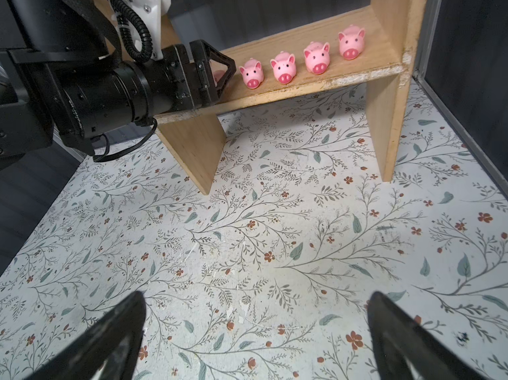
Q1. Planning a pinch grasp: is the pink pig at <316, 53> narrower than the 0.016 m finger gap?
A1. No.

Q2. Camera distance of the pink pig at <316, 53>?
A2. Approximately 0.287 m.

